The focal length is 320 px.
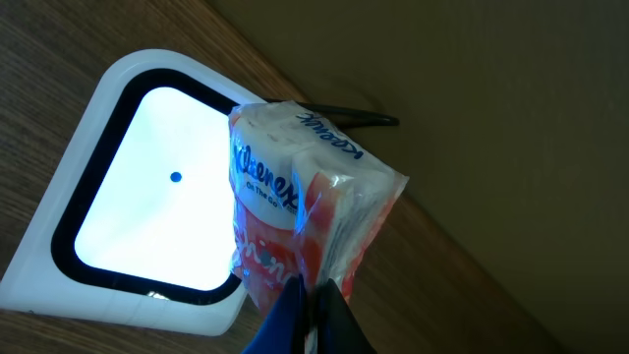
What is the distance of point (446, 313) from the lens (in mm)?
357

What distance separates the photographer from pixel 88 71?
0.180m

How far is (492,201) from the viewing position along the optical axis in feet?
0.912

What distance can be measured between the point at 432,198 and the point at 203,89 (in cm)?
25.7

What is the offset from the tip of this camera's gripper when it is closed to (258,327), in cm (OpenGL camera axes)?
(-3.7, -7.2, -12.8)

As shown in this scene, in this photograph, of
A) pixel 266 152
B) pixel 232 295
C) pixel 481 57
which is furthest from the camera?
pixel 481 57

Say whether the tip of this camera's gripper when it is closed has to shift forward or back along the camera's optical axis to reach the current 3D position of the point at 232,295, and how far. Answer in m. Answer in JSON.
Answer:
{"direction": "forward", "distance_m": 0.052}

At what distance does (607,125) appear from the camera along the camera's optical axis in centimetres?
17.6

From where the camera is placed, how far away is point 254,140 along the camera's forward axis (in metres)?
0.102

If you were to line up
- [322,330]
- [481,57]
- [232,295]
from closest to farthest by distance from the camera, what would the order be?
1. [322,330]
2. [232,295]
3. [481,57]

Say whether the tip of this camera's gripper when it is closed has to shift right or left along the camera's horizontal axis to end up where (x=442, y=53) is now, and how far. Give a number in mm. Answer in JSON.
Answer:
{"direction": "right", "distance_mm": 76}

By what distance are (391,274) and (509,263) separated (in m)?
0.153

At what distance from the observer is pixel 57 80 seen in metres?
0.171

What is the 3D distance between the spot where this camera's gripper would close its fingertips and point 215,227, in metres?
0.062

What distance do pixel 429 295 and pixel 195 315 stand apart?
0.279 meters

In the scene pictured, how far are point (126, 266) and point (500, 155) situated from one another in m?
0.240

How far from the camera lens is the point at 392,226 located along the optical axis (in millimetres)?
320

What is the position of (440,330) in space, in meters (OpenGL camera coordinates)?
(0.142, -0.169, -0.346)

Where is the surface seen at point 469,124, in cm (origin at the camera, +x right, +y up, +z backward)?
(10.9, 3.6, -21.8)

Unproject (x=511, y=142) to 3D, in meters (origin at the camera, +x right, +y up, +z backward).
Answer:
(0.136, 0.023, -0.215)

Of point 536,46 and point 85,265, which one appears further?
point 536,46

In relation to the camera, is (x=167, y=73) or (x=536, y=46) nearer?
(x=167, y=73)

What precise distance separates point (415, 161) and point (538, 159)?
0.090 meters

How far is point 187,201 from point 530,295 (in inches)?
17.88

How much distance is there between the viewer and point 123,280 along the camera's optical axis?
123 mm

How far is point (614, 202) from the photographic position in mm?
218
